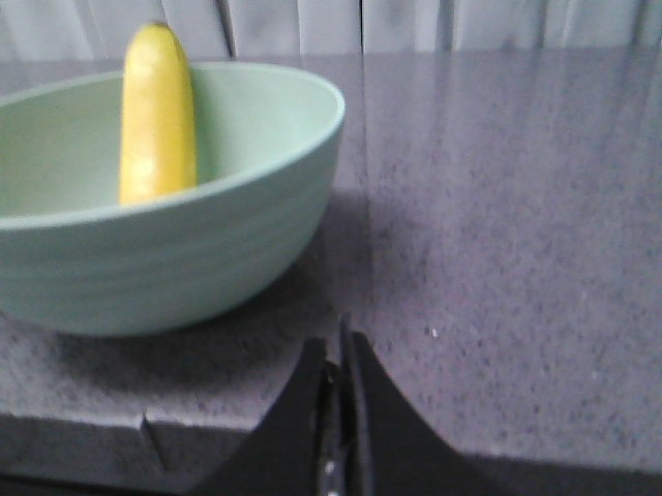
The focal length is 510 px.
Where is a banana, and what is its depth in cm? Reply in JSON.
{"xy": [157, 157], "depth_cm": 26.8}
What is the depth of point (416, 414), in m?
0.081
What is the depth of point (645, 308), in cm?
24.4
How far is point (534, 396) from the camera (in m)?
0.206
